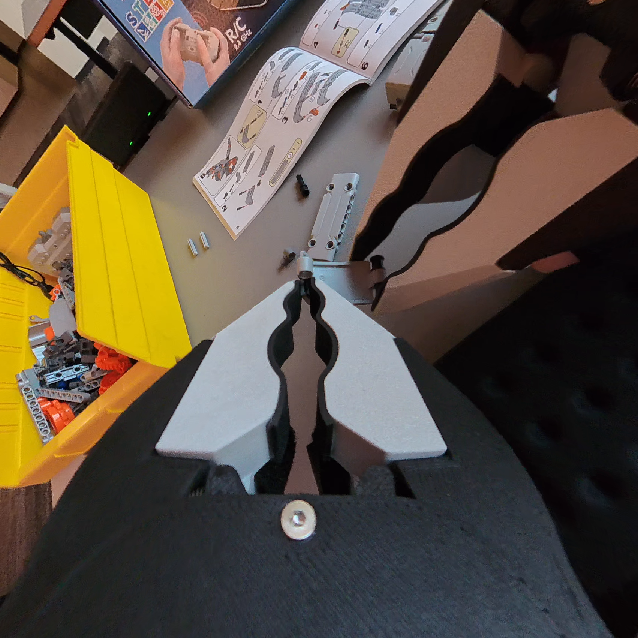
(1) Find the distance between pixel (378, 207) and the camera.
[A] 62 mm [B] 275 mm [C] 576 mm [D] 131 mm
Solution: [D] 131 mm
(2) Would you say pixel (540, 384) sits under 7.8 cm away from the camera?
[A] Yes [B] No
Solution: [B] No
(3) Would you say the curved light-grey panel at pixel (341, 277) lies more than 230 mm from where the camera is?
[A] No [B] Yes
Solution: [A] No
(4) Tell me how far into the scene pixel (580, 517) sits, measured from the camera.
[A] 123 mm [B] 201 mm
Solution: [A] 123 mm
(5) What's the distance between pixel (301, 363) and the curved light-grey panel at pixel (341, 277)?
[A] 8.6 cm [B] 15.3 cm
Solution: [A] 8.6 cm
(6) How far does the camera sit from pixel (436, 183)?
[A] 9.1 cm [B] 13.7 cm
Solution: [B] 13.7 cm
